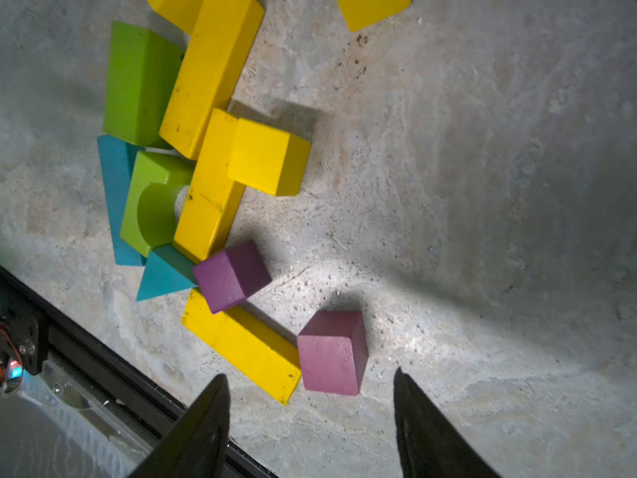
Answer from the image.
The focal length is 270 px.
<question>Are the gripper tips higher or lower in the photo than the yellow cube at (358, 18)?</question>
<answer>lower</answer>
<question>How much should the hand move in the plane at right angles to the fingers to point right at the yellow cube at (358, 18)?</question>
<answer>0.025 m to the right / 0.119 m up</answer>
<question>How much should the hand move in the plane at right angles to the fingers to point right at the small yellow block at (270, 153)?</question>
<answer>0.018 m to the left / 0.062 m up</answer>
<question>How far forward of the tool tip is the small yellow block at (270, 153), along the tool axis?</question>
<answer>0.074 m</answer>
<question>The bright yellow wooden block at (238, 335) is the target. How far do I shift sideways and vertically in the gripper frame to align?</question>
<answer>0.044 m to the left / 0.044 m down</answer>
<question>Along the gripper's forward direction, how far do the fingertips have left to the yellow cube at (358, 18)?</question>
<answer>0.104 m</answer>
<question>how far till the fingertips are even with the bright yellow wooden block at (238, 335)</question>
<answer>0.066 m</answer>
